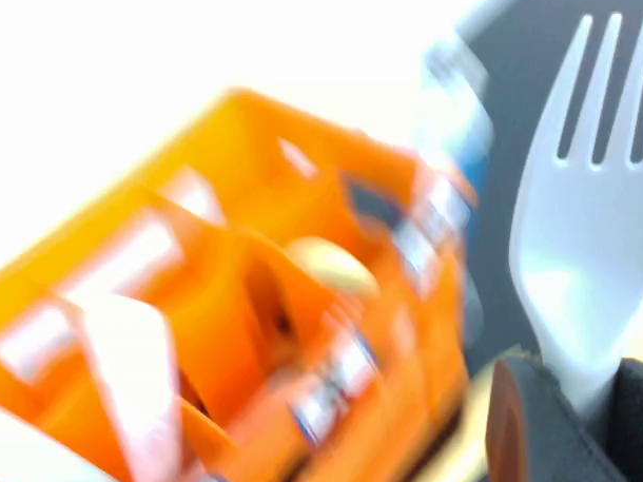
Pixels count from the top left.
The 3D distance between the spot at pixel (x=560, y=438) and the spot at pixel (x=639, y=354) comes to 37 cm.
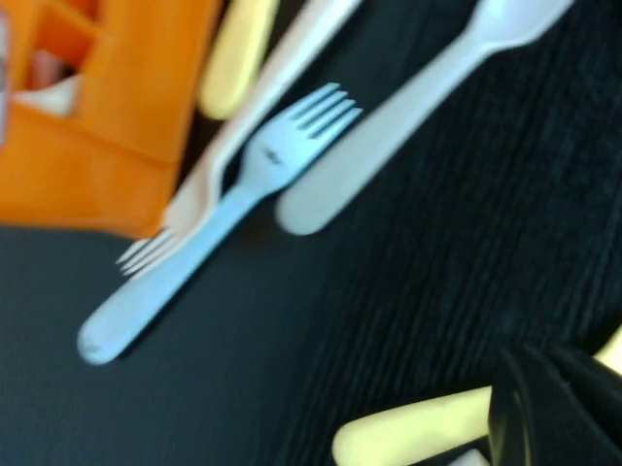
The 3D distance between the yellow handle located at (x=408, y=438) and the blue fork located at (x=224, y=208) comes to 12 cm.
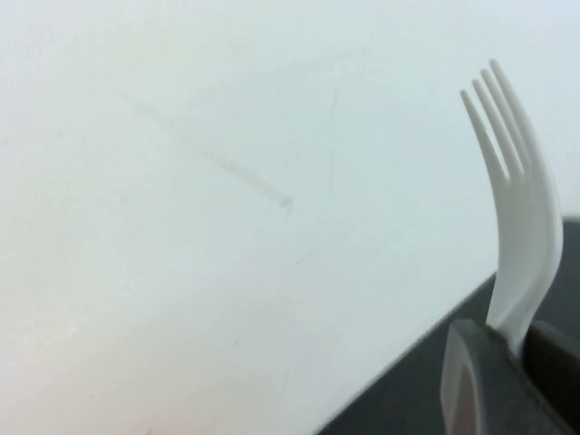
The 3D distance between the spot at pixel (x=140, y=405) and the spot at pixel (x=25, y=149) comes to 16 cm.
